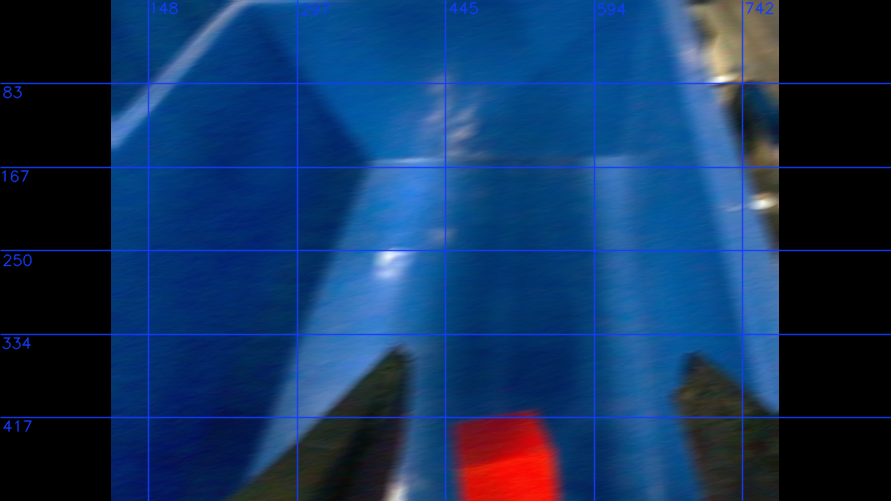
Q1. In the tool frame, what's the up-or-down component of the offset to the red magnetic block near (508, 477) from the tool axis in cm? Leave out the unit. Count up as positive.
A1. -8.2

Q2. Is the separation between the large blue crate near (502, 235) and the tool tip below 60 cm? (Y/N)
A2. Y

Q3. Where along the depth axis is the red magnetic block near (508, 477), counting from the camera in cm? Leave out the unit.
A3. 17.1

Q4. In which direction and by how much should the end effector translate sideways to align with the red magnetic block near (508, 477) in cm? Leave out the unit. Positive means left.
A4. +0.8

